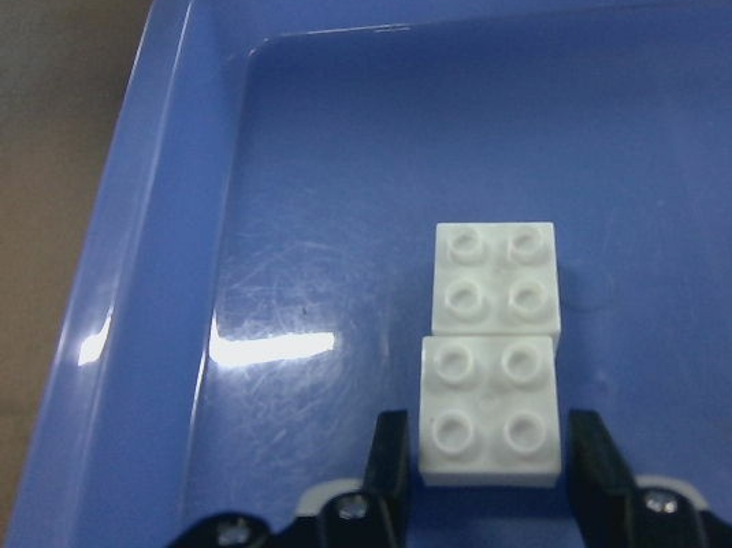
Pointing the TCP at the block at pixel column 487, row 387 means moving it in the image up.
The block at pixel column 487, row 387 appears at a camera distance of 15.0 cm.
